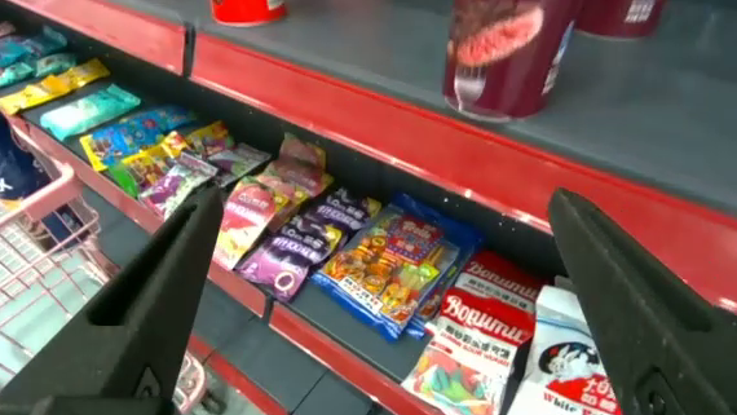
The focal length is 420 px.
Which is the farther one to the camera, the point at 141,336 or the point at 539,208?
the point at 539,208

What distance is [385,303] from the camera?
1.982 ft

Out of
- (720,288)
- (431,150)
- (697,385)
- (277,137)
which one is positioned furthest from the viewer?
(277,137)

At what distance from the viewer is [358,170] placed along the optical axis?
0.805 m

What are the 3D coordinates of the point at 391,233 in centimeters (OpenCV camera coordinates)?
(3.7, 4.3, 69.2)

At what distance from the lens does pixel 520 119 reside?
0.253 meters

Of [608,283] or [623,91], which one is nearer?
[608,283]

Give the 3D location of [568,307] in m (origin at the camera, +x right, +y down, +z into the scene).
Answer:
(0.264, 0.133, 0.570)

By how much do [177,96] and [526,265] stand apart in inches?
35.21

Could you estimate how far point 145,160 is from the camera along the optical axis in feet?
2.835

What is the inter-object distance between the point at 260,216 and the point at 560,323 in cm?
48.7

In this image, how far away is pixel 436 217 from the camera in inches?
28.21

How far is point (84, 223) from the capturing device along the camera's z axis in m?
0.579

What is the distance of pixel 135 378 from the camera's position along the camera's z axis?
74 mm

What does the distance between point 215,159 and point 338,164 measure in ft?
0.875

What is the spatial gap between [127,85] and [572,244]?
50.84 inches

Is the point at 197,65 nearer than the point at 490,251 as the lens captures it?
Yes

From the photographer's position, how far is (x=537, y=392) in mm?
521

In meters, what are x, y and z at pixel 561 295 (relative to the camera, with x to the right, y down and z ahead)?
(0.258, 0.118, 0.576)

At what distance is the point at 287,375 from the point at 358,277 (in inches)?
18.58

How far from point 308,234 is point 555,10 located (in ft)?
1.868

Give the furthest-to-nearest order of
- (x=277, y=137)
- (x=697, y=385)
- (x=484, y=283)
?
(x=277, y=137) → (x=484, y=283) → (x=697, y=385)

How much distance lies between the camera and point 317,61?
30.9 cm
